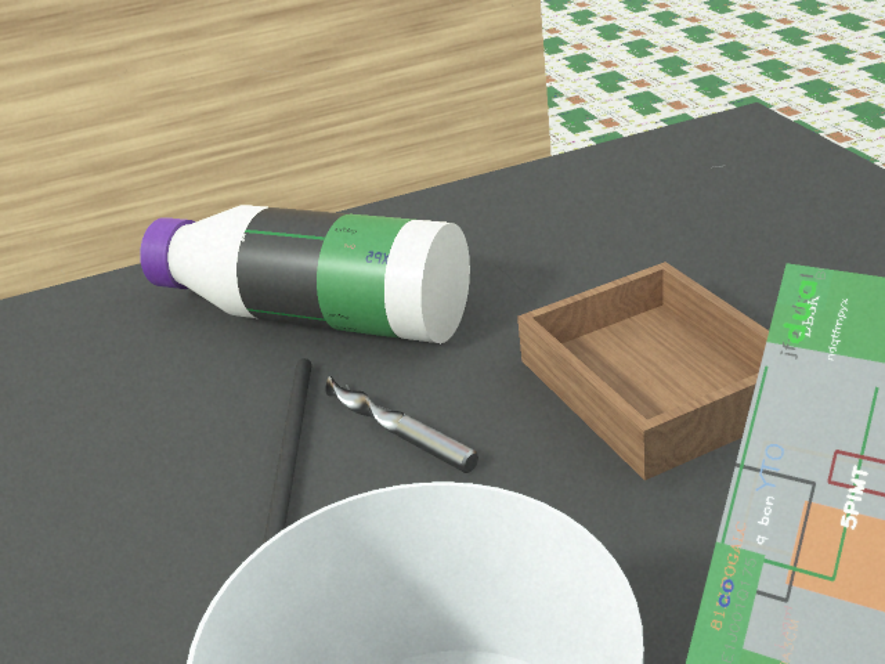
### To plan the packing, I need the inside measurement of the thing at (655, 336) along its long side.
0.072 m

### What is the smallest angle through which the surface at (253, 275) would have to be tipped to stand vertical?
20°

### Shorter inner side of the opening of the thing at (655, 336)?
0.057 m

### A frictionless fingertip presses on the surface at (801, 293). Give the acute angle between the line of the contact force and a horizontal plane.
51°

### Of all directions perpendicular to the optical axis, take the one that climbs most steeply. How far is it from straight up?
33°

